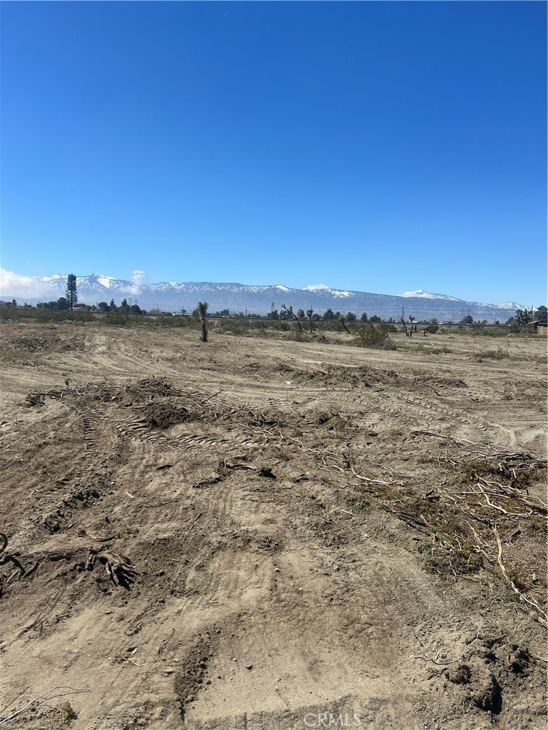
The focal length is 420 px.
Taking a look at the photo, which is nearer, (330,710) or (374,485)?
(330,710)

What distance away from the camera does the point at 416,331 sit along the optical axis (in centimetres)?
3969

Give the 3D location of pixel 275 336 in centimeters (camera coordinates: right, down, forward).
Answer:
(13, -203, 2962)

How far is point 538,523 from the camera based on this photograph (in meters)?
4.80

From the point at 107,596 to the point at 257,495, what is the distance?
6.88 feet

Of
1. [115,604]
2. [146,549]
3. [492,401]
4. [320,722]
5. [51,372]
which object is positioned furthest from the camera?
[51,372]

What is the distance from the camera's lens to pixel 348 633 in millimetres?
3277

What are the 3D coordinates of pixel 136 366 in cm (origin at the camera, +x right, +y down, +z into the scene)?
(-491, 4, 1509)

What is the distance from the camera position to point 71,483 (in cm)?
538

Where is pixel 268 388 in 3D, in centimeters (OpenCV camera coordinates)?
(-15, 65, 1153)

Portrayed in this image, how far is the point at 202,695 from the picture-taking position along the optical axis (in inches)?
109

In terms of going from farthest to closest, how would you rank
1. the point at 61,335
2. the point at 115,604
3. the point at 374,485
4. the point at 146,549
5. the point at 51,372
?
the point at 61,335, the point at 51,372, the point at 374,485, the point at 146,549, the point at 115,604

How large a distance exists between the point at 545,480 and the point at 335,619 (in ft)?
14.1

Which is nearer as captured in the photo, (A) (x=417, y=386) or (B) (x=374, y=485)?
(B) (x=374, y=485)

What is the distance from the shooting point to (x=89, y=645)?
314 centimetres

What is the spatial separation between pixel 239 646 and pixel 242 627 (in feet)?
0.55

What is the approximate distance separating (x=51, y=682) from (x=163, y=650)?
0.73 meters

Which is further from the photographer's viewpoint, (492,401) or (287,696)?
(492,401)

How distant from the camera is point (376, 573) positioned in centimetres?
391

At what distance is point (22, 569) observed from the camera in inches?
153

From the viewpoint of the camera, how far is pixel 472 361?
1870 cm

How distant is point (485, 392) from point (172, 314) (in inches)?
1980

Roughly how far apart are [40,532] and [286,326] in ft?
116
